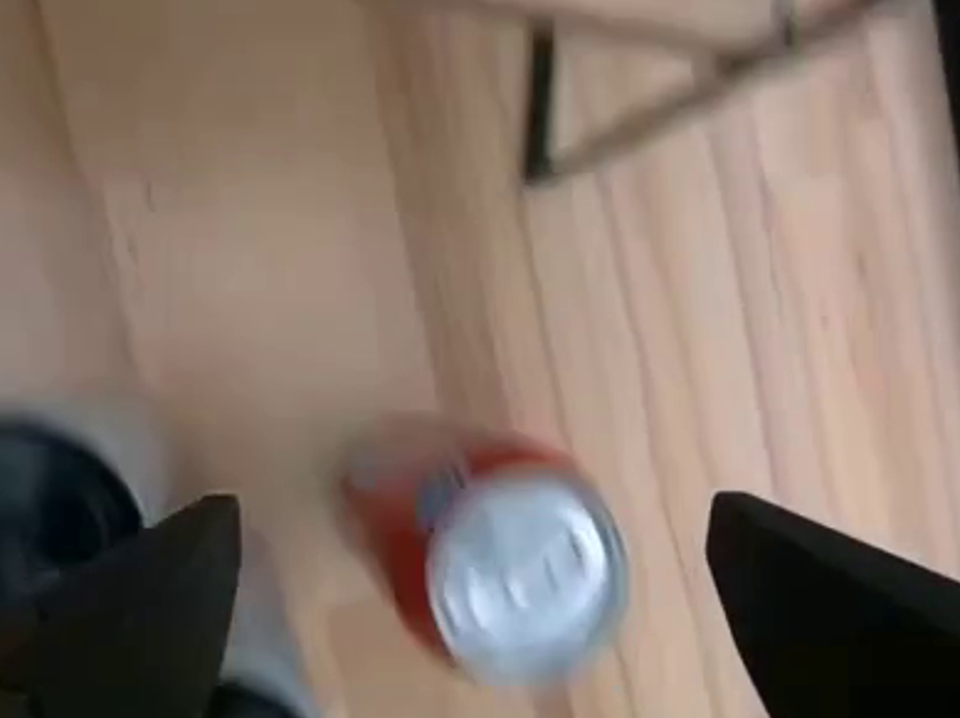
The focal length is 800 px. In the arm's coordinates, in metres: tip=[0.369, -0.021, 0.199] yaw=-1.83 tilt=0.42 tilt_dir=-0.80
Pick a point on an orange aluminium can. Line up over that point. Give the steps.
Orange aluminium can: at (477, 507)
Where the gripper would land: (319, 425)
Gap right in the image ≈ 0.026 m
Gap up in the image ≈ -0.013 m
Image right, in the arm's axes = (cos(yaw), sin(yaw)) = (cos(-1.83), sin(-1.83)) = (-0.256, -0.967)
Image up, in the arm's axes = (-sin(yaw), cos(yaw)) = (0.967, -0.256)
Move = gap right × image right + gap up × image up = 0.026 × (-0.256, -0.967) + (-0.013) × (0.967, -0.256) = (-0.019, -0.022) m
Target = tip + move = (0.369, -0.021) + (-0.019, -0.022) = (0.350, -0.043) m
Length of the move = √((-0.019)² + (-0.022)²) = 0.029 m
Lined up before the move (within 0.02 m)? 0.029 ≥ 0.02, so no
